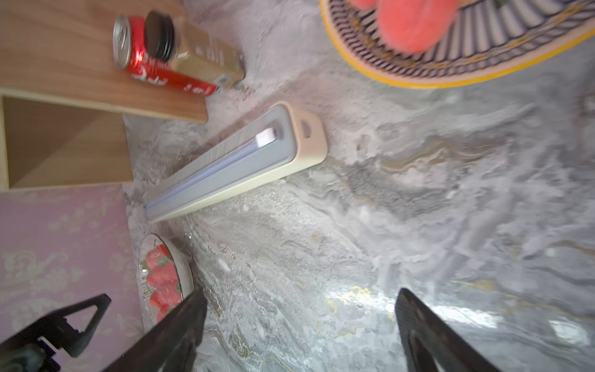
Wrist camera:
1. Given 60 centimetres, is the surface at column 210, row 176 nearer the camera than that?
yep
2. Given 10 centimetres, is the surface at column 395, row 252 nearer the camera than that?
nope
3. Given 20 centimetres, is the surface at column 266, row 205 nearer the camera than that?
nope
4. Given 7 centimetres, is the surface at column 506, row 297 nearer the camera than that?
nope
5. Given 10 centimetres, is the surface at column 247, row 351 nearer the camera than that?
nope
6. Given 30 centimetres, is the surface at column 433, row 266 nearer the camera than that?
yep
